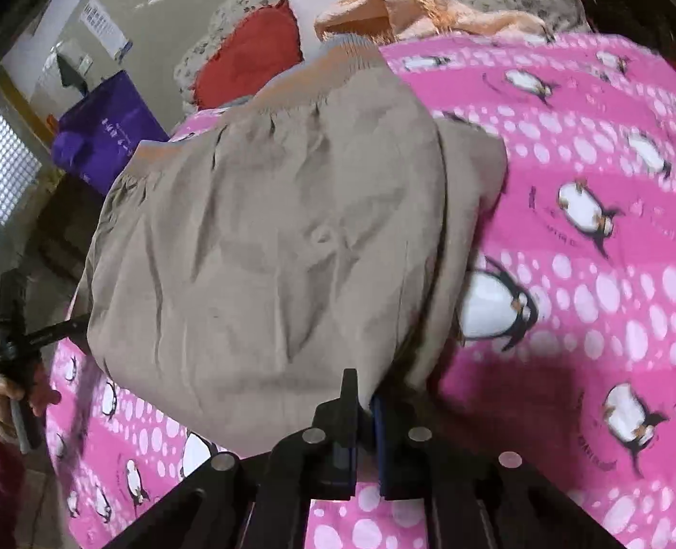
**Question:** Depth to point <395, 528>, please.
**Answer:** 110 mm

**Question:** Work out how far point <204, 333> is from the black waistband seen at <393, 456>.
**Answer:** Not in the image

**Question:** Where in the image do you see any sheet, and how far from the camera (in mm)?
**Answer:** <595, 308>, 119 mm

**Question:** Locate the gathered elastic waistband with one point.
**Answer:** <307, 101>

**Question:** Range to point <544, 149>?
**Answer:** 157 mm

